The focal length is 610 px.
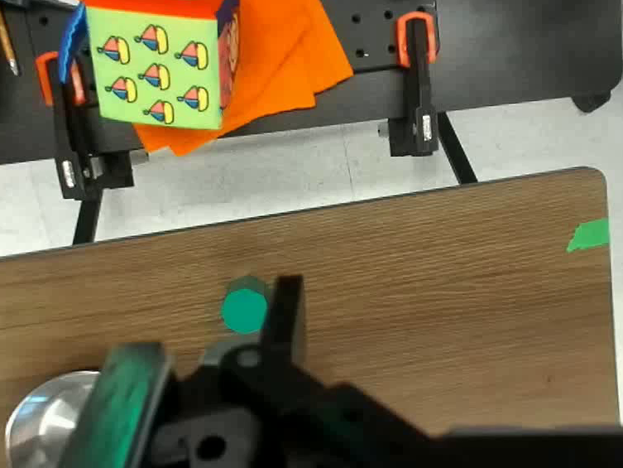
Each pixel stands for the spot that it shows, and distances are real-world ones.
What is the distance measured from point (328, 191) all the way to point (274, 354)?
43.93 inches

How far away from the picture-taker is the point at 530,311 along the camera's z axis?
0.559m

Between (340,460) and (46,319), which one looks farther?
(46,319)

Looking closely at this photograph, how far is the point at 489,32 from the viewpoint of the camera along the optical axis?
515mm

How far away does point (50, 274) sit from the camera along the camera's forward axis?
0.539 metres

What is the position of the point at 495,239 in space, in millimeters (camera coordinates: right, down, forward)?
(169, 5, 544)

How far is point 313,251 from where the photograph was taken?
1.784 feet

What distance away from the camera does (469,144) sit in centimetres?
121.3

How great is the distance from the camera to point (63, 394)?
21.71 inches

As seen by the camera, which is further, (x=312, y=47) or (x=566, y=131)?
(x=566, y=131)

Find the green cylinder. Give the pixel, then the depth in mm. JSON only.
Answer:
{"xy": [244, 311], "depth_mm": 506}

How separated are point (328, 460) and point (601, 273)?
539mm

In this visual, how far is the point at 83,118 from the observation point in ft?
1.715

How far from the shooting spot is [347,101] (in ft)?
1.737

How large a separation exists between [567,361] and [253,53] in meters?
0.408

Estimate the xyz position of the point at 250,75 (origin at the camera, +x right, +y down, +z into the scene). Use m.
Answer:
(-0.050, -0.132, 0.515)

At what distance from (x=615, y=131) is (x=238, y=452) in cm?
129.3

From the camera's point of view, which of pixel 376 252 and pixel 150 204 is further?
pixel 150 204
